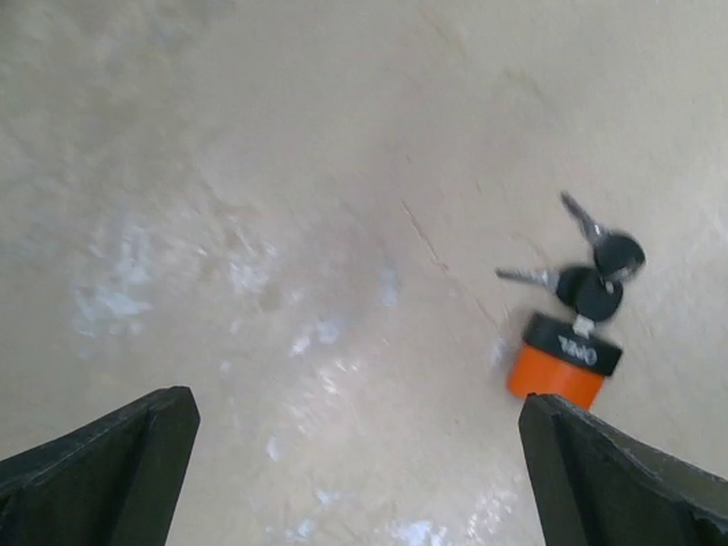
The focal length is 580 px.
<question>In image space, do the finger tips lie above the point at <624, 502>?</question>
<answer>Yes.</answer>
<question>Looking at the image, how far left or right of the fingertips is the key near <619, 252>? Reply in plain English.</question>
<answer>For the key near <619, 252>: 124 millimetres right.</answer>
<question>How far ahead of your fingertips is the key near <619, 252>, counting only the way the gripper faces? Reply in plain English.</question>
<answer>Close to 135 millimetres.</answer>
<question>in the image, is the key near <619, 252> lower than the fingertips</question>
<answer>No.</answer>
